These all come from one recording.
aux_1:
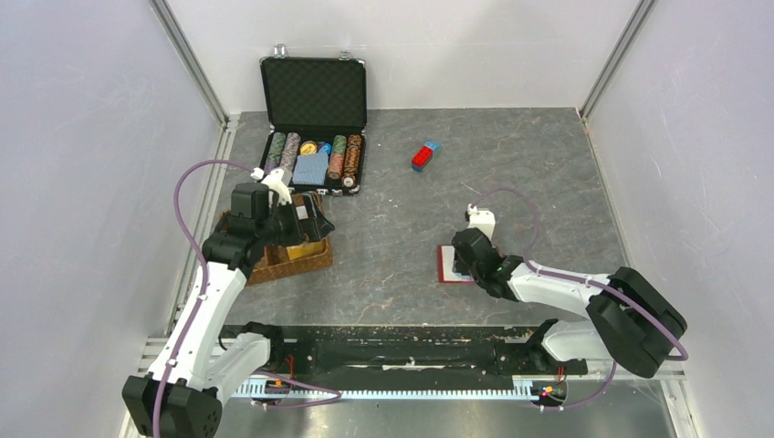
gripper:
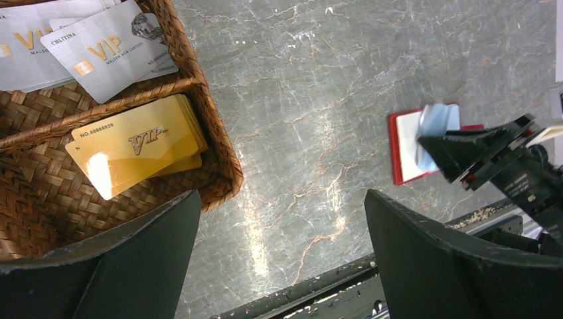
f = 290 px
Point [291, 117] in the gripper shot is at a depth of 0.338m.
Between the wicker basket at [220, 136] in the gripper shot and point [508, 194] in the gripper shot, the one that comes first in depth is the wicker basket at [220, 136] in the gripper shot.
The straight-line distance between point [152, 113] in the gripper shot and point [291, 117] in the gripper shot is 0.152m.
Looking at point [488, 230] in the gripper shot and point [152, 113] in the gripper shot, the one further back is point [488, 230] in the gripper shot.
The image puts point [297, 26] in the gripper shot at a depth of 0.333m.
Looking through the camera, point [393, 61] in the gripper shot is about 0.403m away.
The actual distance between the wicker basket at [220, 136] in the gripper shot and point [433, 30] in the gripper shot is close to 0.389m.
